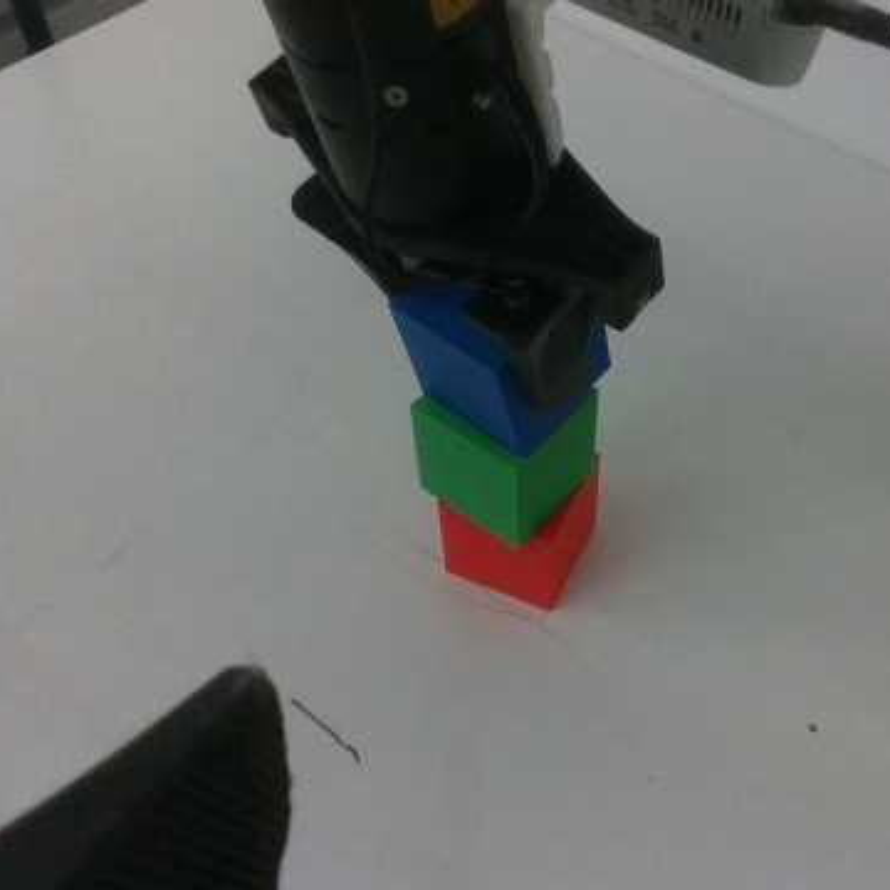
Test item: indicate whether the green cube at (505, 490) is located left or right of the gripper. left
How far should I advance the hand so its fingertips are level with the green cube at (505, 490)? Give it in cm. 28.0 centimetres
